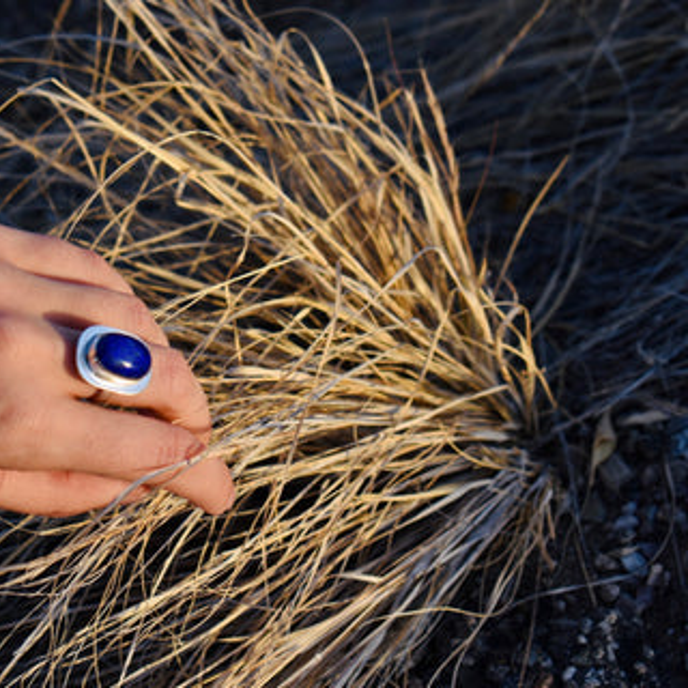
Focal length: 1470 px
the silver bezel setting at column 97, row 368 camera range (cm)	38.1
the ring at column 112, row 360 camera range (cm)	37.9
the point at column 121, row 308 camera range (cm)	40.1
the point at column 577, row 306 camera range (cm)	55.3
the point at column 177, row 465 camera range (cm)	40.0
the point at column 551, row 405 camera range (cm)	51.8
